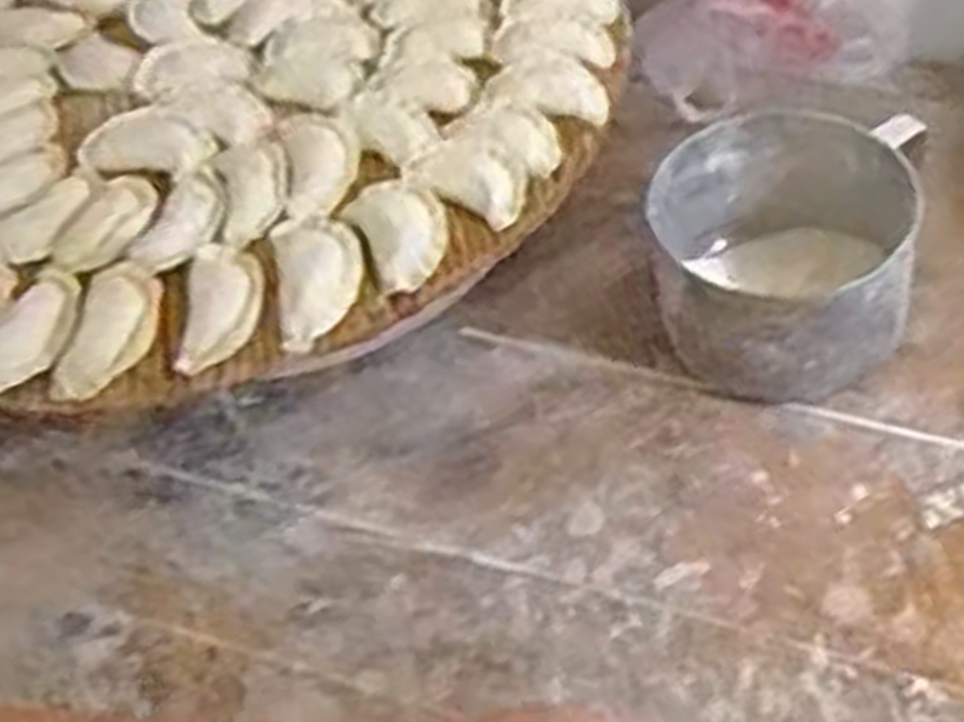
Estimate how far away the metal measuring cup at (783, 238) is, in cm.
71.7
